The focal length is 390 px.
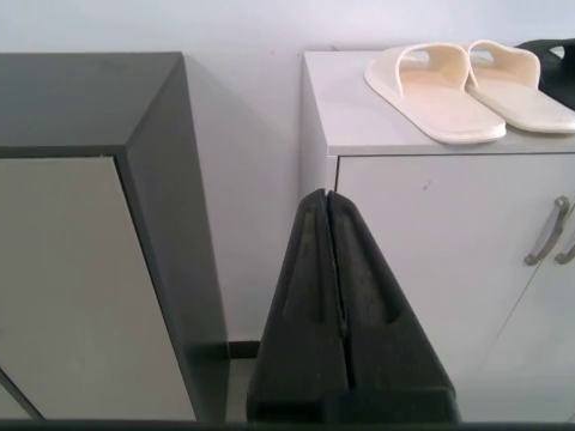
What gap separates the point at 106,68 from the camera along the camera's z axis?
50.9cm

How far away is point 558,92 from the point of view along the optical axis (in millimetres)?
462

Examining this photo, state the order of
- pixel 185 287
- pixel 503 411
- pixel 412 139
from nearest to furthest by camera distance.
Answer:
pixel 412 139
pixel 185 287
pixel 503 411

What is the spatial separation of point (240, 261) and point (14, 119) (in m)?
0.490

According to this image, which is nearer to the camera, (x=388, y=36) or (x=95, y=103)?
(x=95, y=103)

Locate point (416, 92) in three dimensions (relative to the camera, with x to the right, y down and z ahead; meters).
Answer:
(0.149, -0.141, 0.450)

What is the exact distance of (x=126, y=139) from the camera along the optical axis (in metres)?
0.357

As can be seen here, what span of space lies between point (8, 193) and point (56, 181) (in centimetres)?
4.8

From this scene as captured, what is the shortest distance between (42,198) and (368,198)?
1.053 ft

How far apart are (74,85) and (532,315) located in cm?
70.4

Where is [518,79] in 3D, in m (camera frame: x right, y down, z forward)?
(0.291, -0.172, 0.489)

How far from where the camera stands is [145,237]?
403 mm

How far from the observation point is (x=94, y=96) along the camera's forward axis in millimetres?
436

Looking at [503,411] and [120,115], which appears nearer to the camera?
[120,115]

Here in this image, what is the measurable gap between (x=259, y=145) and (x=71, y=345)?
0.401 m

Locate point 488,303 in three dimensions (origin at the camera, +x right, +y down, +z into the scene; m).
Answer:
(0.289, 0.127, 0.554)

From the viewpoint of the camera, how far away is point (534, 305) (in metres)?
0.571

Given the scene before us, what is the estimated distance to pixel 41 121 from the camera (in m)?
0.385

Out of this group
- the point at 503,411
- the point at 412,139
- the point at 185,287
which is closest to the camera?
the point at 412,139

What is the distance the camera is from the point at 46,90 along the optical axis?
1.472ft

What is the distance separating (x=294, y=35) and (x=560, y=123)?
0.366 metres

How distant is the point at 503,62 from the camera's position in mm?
501

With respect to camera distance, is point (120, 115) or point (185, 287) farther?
point (185, 287)
